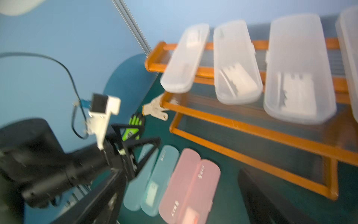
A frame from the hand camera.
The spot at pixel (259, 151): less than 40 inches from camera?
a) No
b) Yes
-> b
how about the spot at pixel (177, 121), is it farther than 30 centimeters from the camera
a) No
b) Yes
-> b
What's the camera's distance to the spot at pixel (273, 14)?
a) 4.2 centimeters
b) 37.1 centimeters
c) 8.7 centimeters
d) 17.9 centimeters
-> b
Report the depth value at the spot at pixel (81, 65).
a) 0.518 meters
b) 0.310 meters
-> a
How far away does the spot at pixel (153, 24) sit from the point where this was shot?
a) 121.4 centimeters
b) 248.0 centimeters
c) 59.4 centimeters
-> c
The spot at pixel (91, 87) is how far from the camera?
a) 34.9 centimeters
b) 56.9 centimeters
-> b
